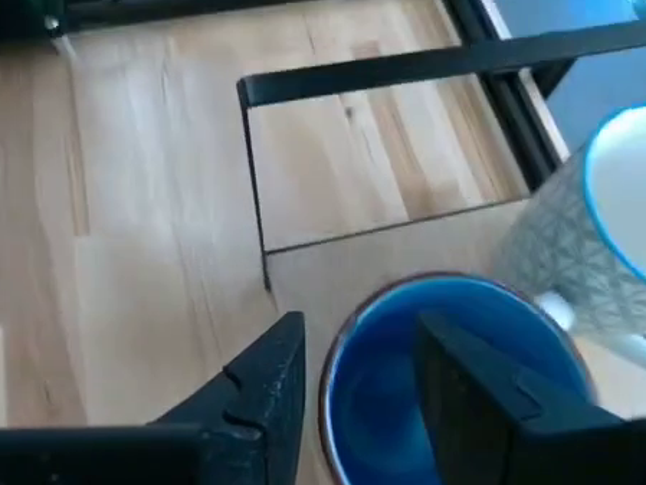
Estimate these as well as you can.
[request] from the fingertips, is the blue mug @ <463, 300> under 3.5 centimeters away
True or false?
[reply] false
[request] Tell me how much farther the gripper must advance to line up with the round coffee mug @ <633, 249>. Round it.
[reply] 6 centimeters
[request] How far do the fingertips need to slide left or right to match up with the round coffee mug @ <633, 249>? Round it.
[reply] right: 10 centimeters
